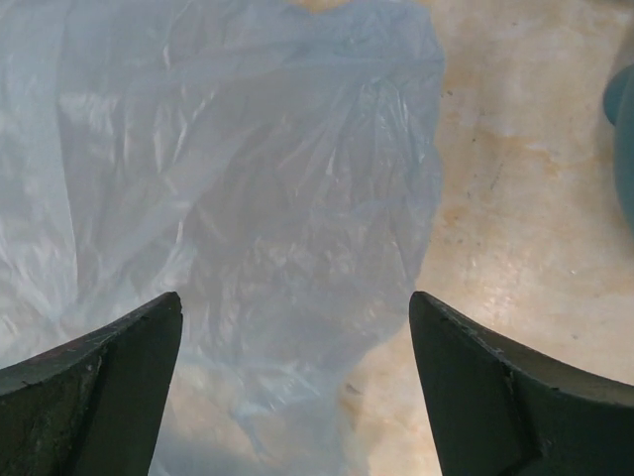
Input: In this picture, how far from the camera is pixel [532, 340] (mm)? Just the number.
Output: 266
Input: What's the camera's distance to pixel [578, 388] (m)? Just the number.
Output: 0.071
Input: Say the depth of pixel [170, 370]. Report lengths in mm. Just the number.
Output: 135
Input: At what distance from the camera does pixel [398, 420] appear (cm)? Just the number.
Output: 28.8
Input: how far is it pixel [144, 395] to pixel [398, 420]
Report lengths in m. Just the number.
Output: 0.219
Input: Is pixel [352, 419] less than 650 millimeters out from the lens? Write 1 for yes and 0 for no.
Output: 1
